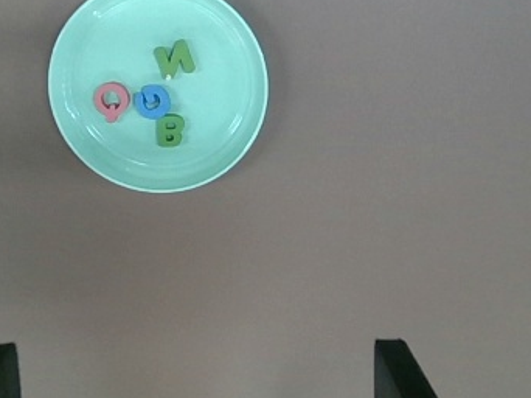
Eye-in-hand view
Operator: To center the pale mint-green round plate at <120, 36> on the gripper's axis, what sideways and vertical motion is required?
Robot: Shift 92 millimeters left and 101 millimeters up.
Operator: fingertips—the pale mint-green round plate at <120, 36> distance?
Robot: It measures 426 millimeters.
